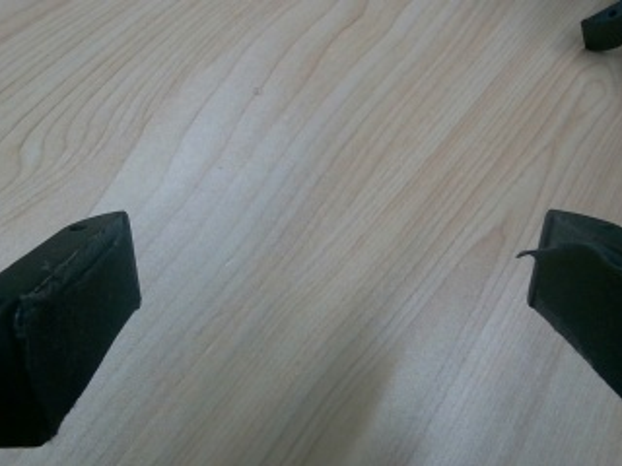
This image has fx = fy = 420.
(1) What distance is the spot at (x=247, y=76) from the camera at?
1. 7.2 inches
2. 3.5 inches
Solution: 1
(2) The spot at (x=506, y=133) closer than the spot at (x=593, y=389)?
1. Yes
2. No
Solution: 2
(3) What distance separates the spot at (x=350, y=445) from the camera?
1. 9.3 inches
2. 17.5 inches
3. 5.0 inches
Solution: 3
